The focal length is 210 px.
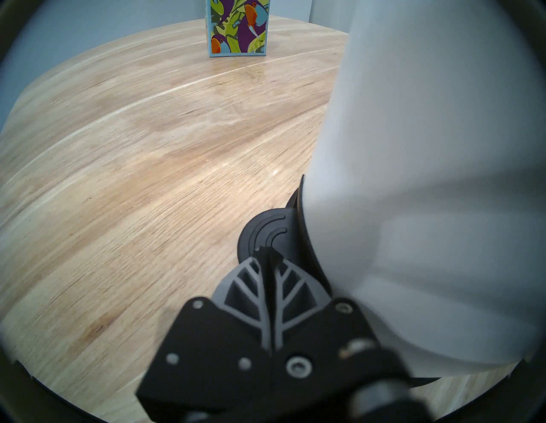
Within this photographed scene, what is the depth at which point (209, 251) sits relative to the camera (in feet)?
0.456

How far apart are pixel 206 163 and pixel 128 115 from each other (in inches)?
5.45

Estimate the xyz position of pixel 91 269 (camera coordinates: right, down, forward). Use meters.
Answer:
(-0.121, 0.043, 0.122)

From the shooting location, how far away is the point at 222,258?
137 mm

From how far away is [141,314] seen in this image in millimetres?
111

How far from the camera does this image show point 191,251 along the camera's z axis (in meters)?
0.138

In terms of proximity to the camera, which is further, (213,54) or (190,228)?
(213,54)

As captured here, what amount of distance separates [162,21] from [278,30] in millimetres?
1600

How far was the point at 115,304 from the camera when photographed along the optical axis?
11.2cm

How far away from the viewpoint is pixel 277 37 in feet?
1.560

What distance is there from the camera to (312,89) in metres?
0.298

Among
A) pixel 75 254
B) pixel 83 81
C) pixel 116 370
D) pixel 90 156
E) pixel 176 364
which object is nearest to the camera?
pixel 176 364

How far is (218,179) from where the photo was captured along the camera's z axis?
0.583 ft

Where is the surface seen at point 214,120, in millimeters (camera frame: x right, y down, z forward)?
(-64, -98, 229)

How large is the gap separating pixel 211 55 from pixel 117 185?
322 millimetres

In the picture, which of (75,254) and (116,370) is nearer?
(116,370)

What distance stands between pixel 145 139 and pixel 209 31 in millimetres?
261

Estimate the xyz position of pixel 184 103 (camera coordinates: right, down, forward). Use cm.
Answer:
(-10.7, -13.0, 24.7)

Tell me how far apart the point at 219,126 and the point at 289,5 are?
98.43 inches

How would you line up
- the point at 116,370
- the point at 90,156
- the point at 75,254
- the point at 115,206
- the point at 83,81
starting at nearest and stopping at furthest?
the point at 116,370 < the point at 75,254 < the point at 115,206 < the point at 90,156 < the point at 83,81

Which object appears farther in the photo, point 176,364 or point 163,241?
point 163,241

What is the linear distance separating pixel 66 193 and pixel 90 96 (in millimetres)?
204

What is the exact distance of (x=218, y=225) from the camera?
0.152m
